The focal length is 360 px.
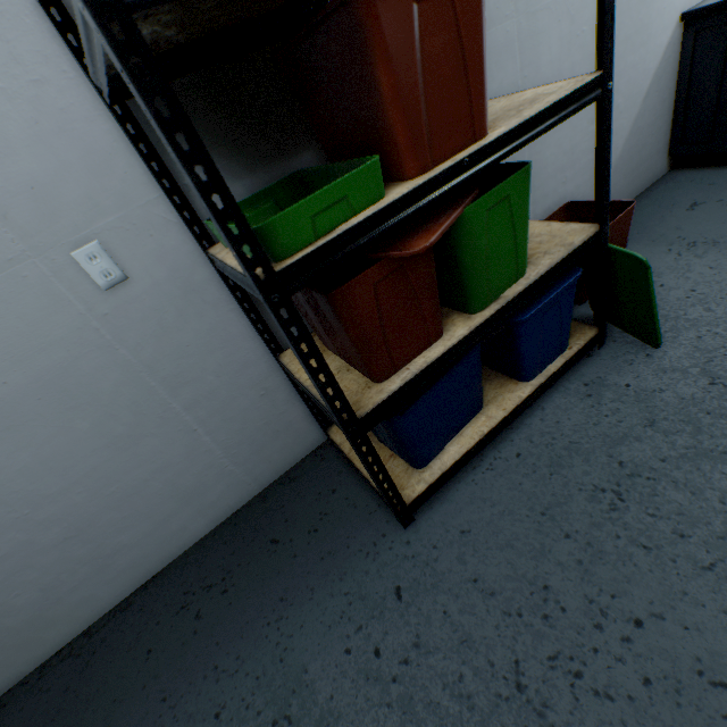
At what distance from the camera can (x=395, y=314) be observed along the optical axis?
1.01m

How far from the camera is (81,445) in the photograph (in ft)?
4.09

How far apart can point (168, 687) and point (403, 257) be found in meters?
1.57

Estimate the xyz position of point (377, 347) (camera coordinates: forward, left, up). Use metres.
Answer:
(1.02, -0.04, 0.05)

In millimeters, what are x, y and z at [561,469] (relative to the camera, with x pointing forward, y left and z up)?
(1281, -699, -374)

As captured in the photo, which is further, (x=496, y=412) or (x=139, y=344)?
(x=496, y=412)

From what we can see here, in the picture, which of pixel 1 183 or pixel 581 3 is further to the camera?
pixel 581 3

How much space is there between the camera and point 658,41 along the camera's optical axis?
2.05m

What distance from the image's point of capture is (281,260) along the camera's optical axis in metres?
0.79

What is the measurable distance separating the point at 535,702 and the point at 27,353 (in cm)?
167

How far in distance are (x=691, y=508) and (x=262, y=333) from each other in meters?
1.49

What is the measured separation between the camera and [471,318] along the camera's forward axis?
1.18m

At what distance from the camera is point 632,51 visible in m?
1.97

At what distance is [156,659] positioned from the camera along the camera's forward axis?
1.30 meters

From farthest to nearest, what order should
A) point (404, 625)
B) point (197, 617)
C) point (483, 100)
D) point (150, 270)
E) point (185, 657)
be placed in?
1. point (197, 617)
2. point (185, 657)
3. point (150, 270)
4. point (404, 625)
5. point (483, 100)

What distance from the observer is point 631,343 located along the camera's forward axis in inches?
62.3

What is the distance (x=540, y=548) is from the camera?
3.69ft

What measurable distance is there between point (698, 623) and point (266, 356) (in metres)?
1.51

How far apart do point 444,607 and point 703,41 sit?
3.25m

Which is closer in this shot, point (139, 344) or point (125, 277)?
point (125, 277)

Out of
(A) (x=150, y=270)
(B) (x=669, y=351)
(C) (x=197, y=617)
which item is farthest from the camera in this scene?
(B) (x=669, y=351)

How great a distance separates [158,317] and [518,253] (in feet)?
3.99

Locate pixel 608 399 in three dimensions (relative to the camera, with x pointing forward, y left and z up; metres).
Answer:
(1.42, -0.96, -0.14)
